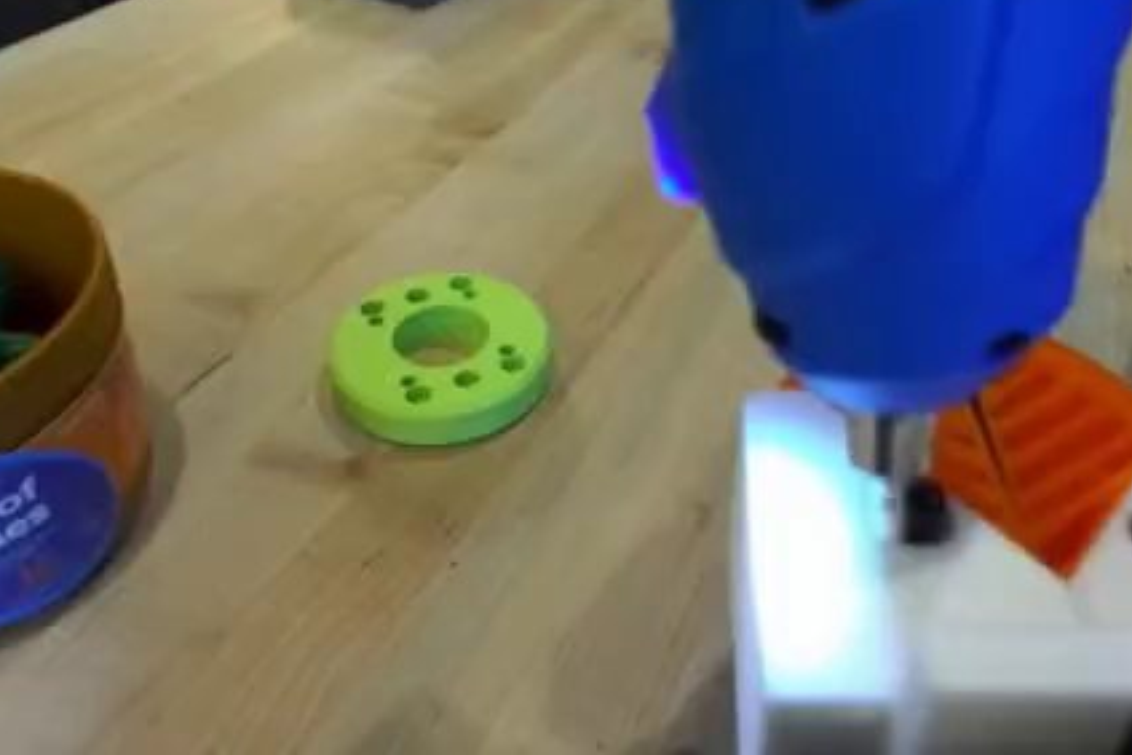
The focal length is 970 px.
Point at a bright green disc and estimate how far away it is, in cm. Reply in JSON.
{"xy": [440, 349], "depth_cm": 40.9}
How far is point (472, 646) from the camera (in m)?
0.310
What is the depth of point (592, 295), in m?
0.454
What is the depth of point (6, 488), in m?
0.260
